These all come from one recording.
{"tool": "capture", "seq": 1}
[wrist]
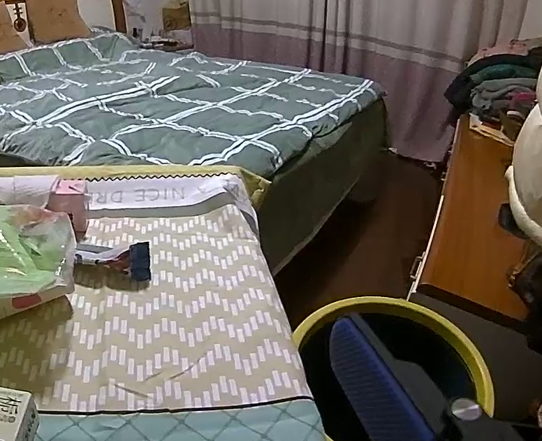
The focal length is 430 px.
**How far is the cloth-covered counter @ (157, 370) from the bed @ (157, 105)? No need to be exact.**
137 centimetres

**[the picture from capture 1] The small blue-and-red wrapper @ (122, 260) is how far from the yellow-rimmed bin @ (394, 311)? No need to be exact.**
32 centimetres

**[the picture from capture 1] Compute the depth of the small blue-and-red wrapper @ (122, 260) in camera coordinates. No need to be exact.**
38 centimetres

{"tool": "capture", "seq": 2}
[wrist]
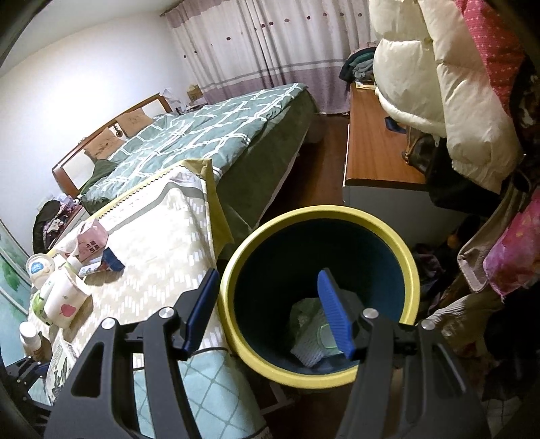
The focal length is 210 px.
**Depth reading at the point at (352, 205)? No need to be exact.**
57 centimetres

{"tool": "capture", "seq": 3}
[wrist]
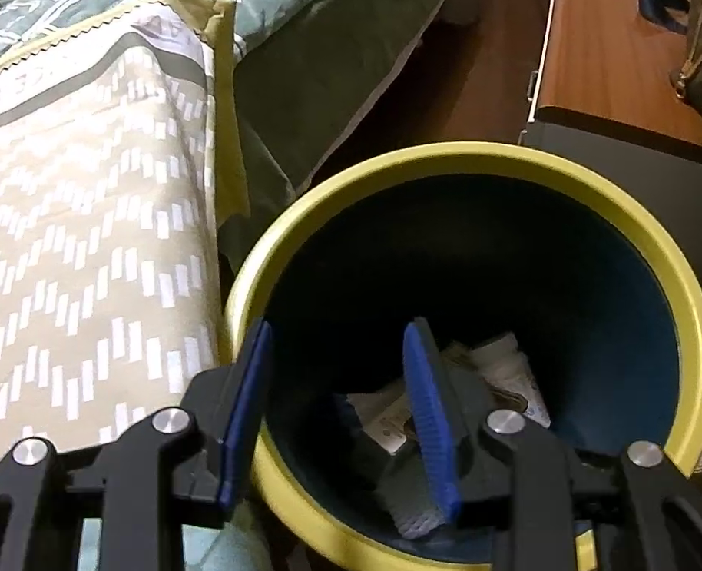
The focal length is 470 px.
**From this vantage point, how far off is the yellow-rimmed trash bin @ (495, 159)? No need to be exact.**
25 centimetres

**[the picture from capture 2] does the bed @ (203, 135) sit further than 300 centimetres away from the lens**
no

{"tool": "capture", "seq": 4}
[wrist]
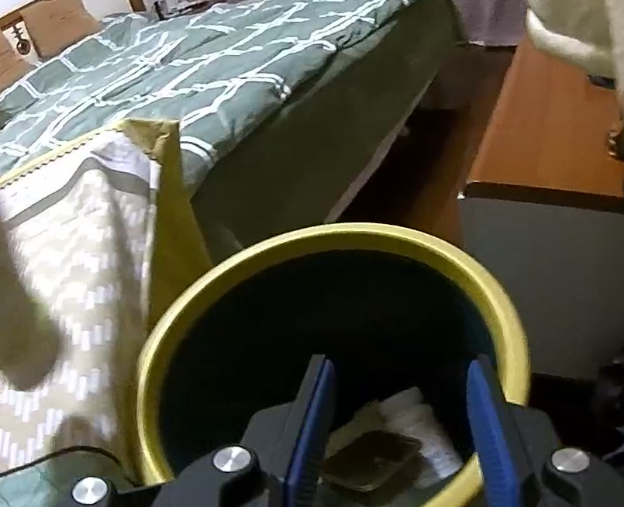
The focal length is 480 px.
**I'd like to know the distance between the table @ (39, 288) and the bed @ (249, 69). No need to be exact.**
95 centimetres

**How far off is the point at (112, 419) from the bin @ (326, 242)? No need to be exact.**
19 centimetres

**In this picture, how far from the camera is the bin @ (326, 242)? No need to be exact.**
34 centimetres

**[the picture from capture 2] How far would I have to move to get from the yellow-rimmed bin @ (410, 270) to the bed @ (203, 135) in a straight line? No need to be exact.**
128 centimetres

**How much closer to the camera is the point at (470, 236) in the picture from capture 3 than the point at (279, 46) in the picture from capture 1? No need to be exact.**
286 centimetres

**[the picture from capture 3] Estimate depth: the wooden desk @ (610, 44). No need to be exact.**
56 centimetres

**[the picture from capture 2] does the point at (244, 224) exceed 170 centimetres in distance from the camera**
no

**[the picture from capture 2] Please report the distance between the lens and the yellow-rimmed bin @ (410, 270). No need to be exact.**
19 centimetres

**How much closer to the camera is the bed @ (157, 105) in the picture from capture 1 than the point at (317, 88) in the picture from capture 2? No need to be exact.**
72 centimetres

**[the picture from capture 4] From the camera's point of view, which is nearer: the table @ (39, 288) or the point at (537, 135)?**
the table @ (39, 288)

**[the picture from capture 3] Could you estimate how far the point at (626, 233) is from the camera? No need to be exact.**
23 centimetres

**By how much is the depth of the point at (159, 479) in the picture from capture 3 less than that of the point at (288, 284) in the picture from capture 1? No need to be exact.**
160 centimetres

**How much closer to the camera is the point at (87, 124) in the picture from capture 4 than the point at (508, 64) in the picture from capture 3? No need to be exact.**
43 centimetres

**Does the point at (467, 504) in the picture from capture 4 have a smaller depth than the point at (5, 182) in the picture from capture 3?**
yes

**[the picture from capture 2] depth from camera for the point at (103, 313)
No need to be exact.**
19 centimetres

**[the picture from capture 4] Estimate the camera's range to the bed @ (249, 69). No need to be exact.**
112 centimetres

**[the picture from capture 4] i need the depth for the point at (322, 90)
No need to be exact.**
110 centimetres

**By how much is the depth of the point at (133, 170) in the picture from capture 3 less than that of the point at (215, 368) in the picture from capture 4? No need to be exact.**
13 centimetres

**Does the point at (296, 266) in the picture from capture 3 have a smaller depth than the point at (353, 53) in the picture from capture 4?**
yes

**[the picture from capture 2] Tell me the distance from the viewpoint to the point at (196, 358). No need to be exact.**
14 centimetres

